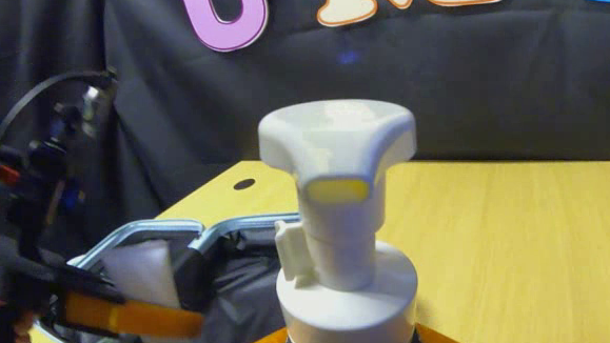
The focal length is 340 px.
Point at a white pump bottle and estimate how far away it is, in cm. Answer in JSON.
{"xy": [332, 140], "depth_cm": 7.3}
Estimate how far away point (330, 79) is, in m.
0.677
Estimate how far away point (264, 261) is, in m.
0.462
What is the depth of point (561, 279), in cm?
32.5
